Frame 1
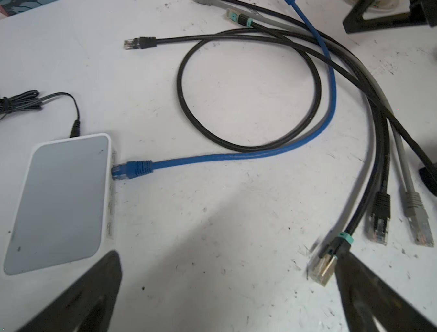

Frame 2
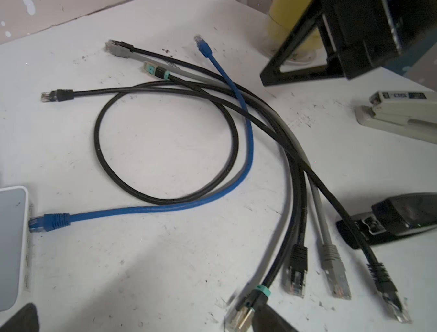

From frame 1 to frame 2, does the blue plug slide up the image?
No

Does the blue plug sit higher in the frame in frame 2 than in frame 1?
No

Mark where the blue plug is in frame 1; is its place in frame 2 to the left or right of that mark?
Left

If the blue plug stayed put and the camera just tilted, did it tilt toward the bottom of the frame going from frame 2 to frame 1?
Yes

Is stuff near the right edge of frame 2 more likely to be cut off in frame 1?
Yes

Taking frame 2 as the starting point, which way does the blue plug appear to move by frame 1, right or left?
Right

